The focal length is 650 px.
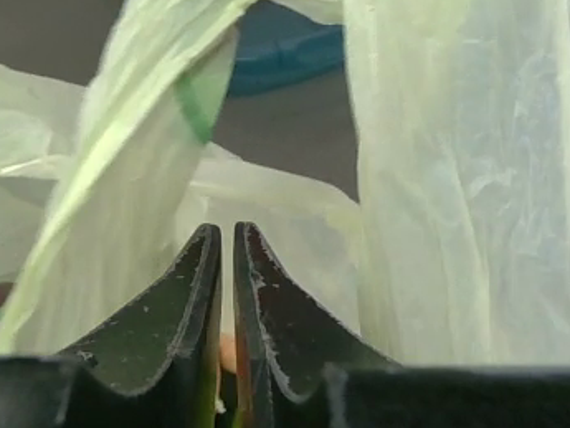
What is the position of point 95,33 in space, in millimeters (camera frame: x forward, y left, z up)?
(555, 169, 160)

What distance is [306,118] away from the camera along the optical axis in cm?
53.1

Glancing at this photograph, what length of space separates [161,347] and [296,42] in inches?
15.73

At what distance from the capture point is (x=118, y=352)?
0.081m

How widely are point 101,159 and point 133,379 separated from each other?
0.055 meters

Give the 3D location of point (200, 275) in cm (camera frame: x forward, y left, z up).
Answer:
(11.5, 1.5, -1.1)

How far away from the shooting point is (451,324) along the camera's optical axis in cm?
13.5

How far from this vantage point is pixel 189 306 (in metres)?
0.099

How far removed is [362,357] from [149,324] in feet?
0.098

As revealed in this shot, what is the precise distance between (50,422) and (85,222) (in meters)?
0.096

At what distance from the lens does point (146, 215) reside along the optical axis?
0.451ft

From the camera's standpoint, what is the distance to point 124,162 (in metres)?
0.125

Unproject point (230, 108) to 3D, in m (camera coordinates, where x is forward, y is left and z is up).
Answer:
(0.530, 0.045, 0.088)

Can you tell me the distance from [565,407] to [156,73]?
9.4cm

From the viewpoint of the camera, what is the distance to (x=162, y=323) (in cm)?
9.2

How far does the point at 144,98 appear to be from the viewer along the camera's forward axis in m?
0.115

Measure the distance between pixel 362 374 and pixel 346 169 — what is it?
47.8 cm

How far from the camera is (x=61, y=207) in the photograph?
118 mm
